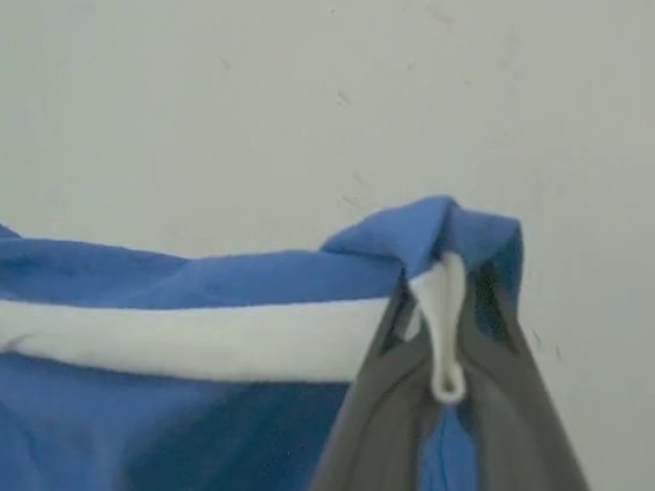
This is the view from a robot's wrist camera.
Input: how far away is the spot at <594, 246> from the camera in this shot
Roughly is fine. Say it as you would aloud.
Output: Four hundred nine millimetres.
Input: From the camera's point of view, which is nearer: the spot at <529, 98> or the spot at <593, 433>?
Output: The spot at <529, 98>.
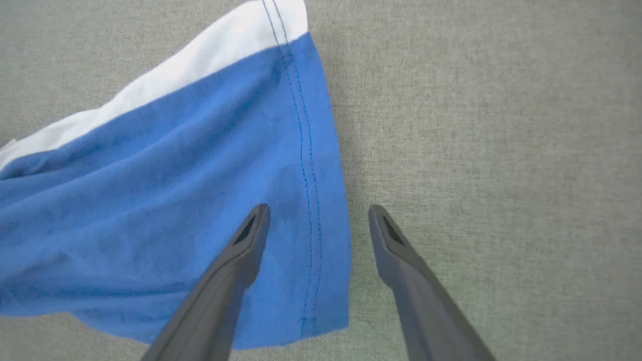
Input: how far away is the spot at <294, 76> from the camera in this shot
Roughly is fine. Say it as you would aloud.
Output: One hundred twenty-one millimetres.
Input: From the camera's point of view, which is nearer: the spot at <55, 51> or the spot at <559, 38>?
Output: The spot at <559, 38>.
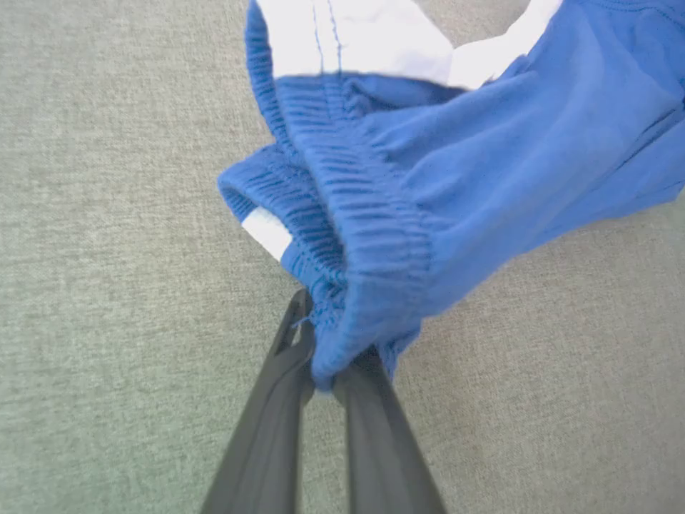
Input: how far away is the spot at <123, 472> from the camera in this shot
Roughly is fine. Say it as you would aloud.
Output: One hundred three millimetres.
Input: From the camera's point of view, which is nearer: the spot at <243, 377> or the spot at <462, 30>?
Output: The spot at <243, 377>.
